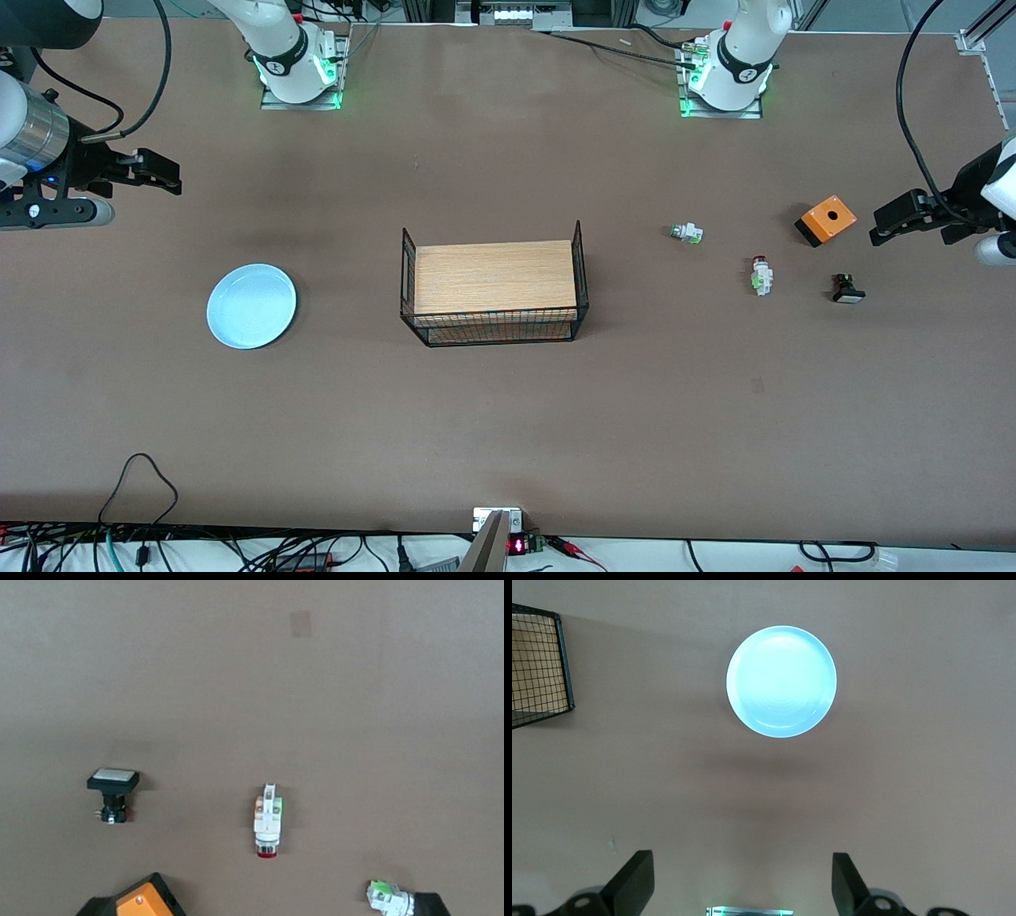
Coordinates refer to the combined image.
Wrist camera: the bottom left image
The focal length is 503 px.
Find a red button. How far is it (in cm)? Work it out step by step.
Pixel: (267, 821)
Edges: (267, 783), (267, 856)
Apparent size = 856 − 783 = 73 px
True size ≈ 8.5 cm
Distance from the camera = focal length × true size / apparent size = 503 × 8.5 / 73 = 58.6 cm
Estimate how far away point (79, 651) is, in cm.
57.7
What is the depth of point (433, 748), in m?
0.59
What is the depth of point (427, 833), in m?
0.61
